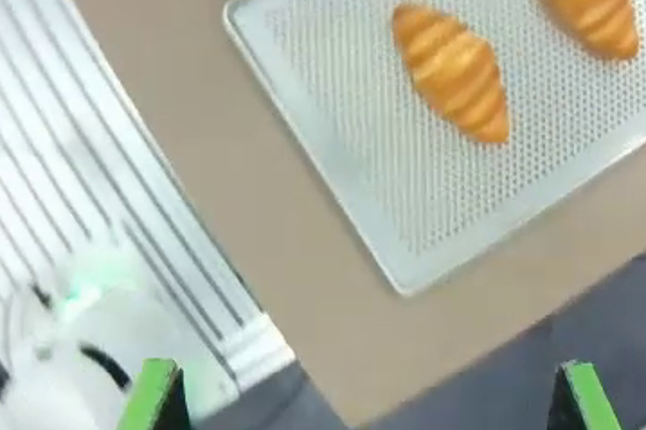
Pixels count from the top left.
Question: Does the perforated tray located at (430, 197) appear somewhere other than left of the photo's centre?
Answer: yes

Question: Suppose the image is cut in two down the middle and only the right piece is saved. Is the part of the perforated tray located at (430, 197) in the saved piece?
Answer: yes

